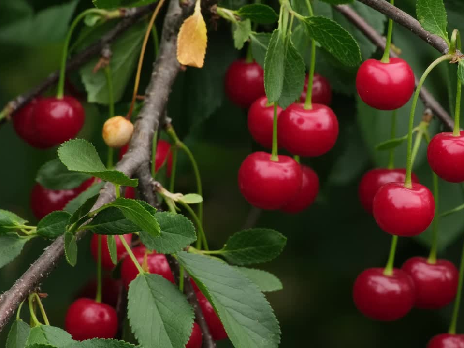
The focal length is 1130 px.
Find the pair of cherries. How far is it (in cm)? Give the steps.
Pixel: (406, 288)
Edges: (354, 299), (457, 277)
Size in pixels = √((457 − 354)² + (299 − 277)²) = 105 px
Real size ≈ 3.9 cm
Depth = focal length × real size ÷ size in pixels = 1130 × 3.9 ÷ 105 = 42.0 cm
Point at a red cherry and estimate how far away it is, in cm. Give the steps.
Pixel: (403, 209)
Edges: (373, 207), (433, 210)
Size in pixels = √((433 − 373)² + (210 − 207)²) = 60 px
Real size ≈ 1.8 cm
Depth = focal length × real size ÷ size in pixels = 1130 × 1.8 ÷ 60 = 33.9 cm
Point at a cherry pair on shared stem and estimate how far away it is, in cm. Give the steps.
Pixel: (49, 121)
Edges: (14, 127), (83, 113)
Size in pixels = √((83 − 14)² + (127 − 113)²) = 70 px
Real size ≈ 2.7 cm
Depth = focal length × real size ÷ size in pixels = 1130 × 2.7 ÷ 70 = 43.6 cm
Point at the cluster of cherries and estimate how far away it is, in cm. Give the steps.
Pixel: (291, 134)
Edges: (256, 63), (293, 212)
Size in pixels = √((293 − 256)² + (212 − 63)²) = 154 px
Real size ≈ 5.1 cm
Depth = focal length × real size ÷ size in pixels = 1130 × 5.1 ÷ 154 = 37.4 cm
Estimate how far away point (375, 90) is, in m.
0.341
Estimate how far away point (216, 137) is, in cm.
53.2
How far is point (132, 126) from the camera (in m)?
0.378
